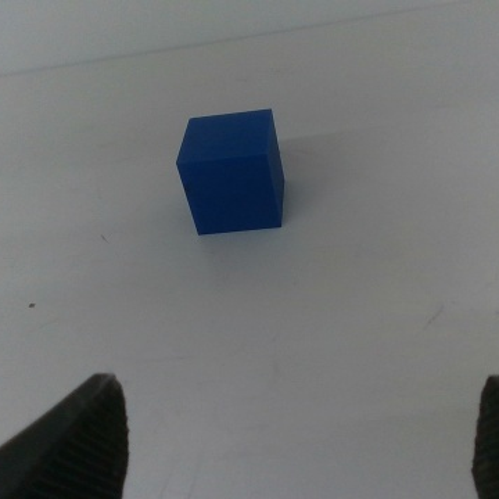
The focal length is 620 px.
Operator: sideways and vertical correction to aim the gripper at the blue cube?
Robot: 3 centimetres to the left; 0 centimetres up
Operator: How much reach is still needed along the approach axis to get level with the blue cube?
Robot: 23 centimetres
